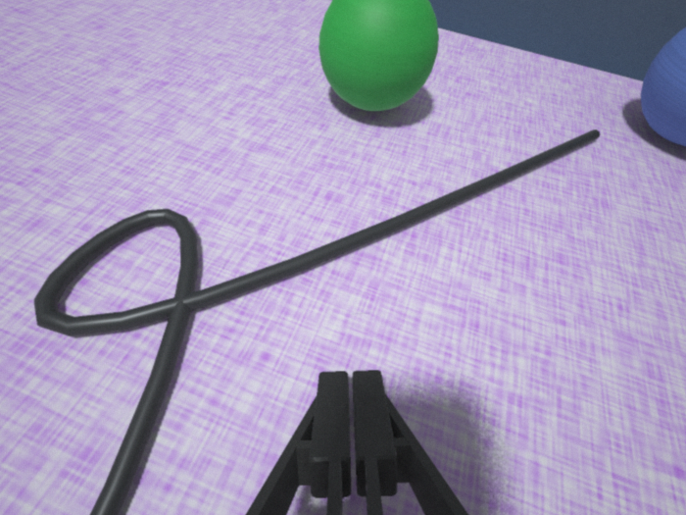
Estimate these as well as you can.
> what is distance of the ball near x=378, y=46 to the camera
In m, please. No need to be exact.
about 0.15 metres
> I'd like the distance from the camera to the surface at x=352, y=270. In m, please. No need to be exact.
about 0.13 metres
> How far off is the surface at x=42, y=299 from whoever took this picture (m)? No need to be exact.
about 0.10 metres
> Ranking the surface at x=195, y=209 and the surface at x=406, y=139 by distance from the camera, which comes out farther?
the surface at x=406, y=139
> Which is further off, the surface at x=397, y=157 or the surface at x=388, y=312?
the surface at x=397, y=157
